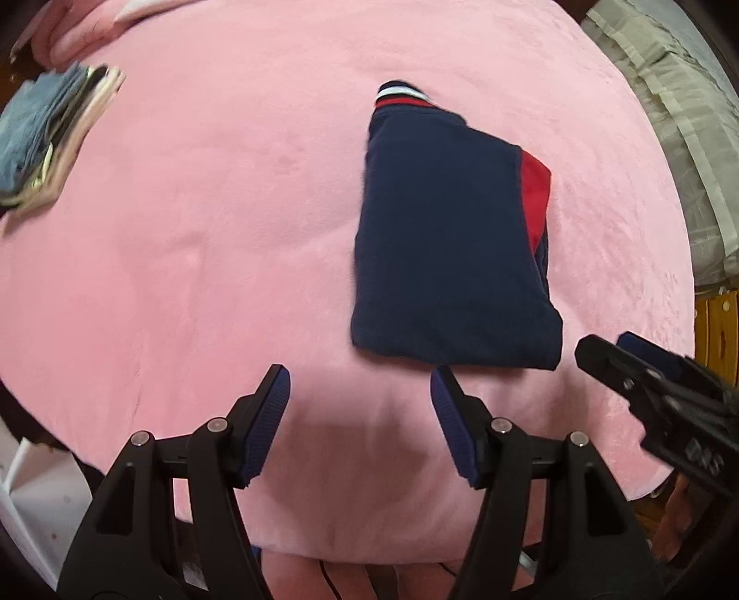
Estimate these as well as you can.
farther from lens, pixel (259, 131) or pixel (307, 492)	Pixel (259, 131)
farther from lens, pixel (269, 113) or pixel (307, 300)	Pixel (269, 113)
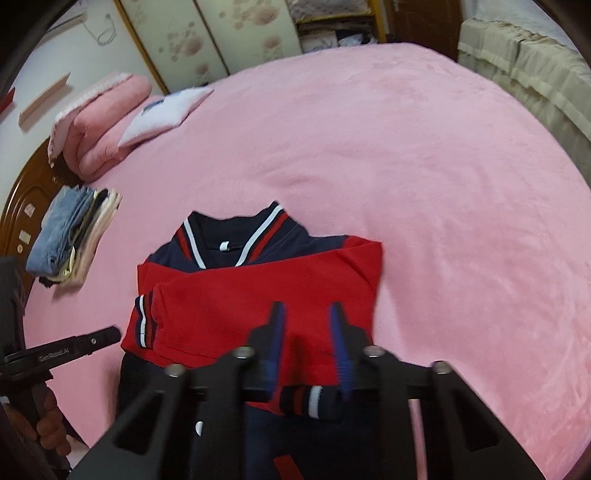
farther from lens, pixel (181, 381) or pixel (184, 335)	Pixel (184, 335)
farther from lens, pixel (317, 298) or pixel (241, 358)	Pixel (317, 298)
